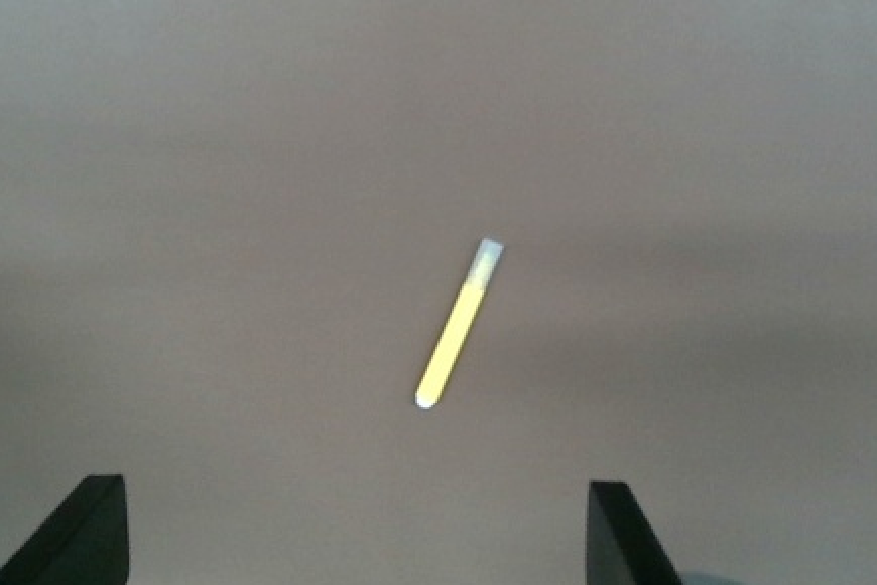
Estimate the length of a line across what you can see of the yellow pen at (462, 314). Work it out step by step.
Physical span: about 13.8 cm
Opposite edges: (421, 409), (495, 240)
Span in pixels = sqrt((495 - 421)^2 + (409 - 240)^2) = 184 px
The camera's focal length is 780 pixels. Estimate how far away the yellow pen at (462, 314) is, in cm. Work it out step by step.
Depth = focal length * physical span / span in pixels = 780 * 13.8 / 184 = 58.5 cm
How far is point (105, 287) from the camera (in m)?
0.559
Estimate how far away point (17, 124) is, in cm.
53.6
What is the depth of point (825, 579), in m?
0.616
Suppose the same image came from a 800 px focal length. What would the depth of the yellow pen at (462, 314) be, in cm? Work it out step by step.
Depth = focal length * physical span / span in pixels = 800 * 13.8 / 184 = 60.0 cm
